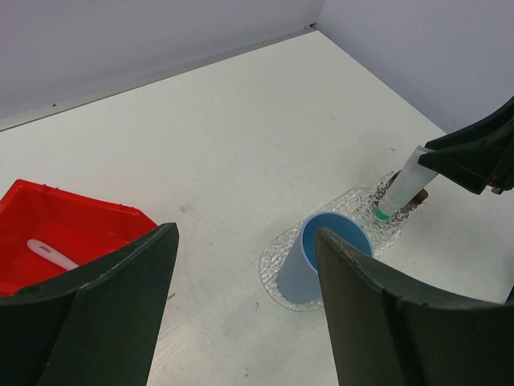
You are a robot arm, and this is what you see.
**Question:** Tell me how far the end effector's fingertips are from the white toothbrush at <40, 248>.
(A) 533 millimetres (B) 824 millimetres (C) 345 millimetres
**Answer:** (C) 345 millimetres

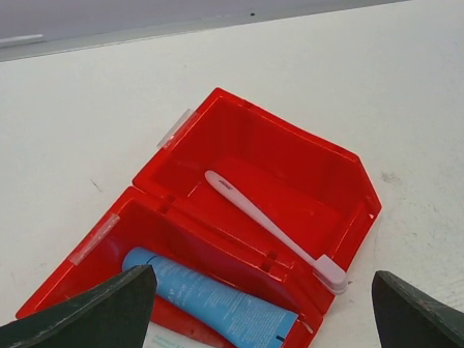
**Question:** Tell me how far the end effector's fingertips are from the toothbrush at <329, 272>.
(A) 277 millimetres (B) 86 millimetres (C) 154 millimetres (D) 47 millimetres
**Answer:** (C) 154 millimetres

